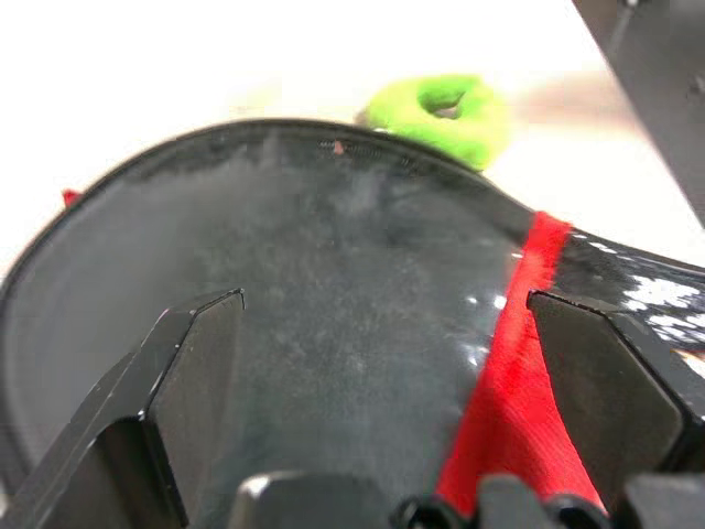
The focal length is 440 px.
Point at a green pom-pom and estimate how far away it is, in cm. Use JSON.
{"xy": [474, 137], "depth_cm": 19.9}
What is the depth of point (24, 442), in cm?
10.9
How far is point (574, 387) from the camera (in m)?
0.084
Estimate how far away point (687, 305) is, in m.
0.138
